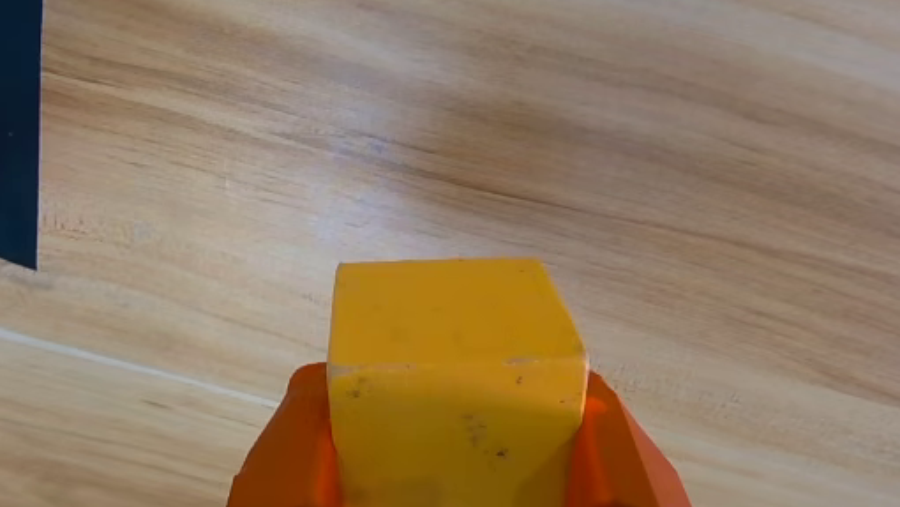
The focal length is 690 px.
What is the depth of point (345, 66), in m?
0.202
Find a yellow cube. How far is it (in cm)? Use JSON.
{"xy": [457, 368], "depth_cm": 11.7}
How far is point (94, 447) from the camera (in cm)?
27.3
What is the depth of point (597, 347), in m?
0.238
